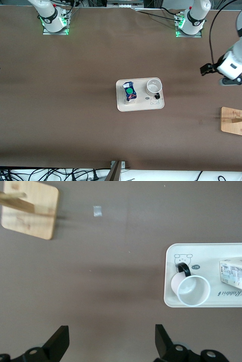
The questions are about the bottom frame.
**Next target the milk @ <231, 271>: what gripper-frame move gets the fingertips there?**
13.2in to the right, 1.6in up, 10.7in forward

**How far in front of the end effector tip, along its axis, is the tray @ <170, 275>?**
roughly 12.8in

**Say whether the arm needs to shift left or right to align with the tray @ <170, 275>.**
right

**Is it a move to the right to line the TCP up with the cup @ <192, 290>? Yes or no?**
yes

